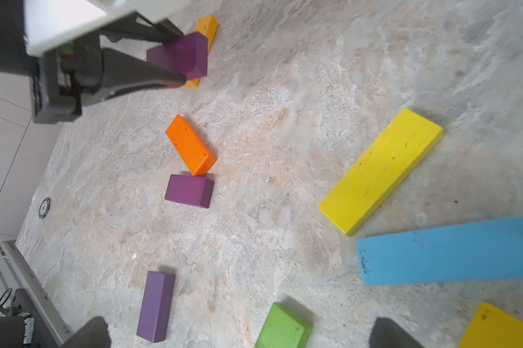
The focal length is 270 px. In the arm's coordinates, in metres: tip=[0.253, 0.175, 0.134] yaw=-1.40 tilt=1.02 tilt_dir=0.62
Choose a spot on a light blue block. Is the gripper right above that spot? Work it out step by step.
Light blue block: pixel (453, 251)
Where the gripper would land: (342, 316)
Gap right in the image: about 0.072 m
Gap up in the image: about 0.033 m
Image right, in the arm's axes = (cos(yaw), sin(yaw)) = (cos(-1.40), sin(-1.40)) = (0.170, -0.985)
Image up, in the arm's axes = (-sin(yaw), cos(yaw)) = (0.985, 0.170)
Move = gap right * image right + gap up * image up = 0.072 * (0.170, -0.985) + 0.033 * (0.985, 0.170) = (0.045, -0.065) m
New position = tip + move = (0.253, 0.175) + (0.045, -0.065) = (0.298, 0.110) m
Distance to move = sqrt(0.045^2 + (-0.065)^2) = 0.079 m
Lined up (within 0.02 m)? 0.079 >= 0.02, so no
